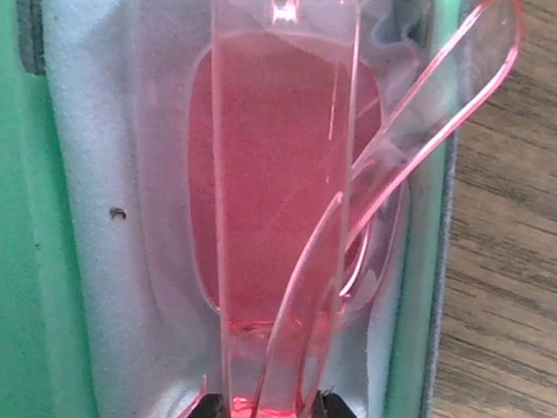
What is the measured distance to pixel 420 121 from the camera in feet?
0.291

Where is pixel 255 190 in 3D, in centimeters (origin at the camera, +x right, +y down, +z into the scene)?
(-0.4, -0.3, 9.0)

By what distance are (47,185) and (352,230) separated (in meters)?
0.057

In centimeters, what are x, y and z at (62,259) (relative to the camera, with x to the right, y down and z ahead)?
(-4.1, 1.0, 9.4)

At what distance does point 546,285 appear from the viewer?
0.099 m

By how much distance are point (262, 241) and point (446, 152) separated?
3.6cm

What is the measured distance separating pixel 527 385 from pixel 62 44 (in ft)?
0.363

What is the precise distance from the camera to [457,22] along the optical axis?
0.086 meters

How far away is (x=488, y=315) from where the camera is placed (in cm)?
10.1

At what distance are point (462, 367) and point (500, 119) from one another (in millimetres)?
50

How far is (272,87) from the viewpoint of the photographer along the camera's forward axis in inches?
3.41

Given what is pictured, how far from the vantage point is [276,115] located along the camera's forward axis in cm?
8.7

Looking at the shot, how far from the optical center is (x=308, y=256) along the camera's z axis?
0.300 feet

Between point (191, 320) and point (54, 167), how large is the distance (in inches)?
1.51

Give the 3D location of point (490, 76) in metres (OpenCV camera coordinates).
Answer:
(0.037, -0.023, 0.091)

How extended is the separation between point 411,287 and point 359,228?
0.015 meters

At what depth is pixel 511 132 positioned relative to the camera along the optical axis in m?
0.095

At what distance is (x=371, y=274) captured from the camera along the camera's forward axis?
0.304 ft
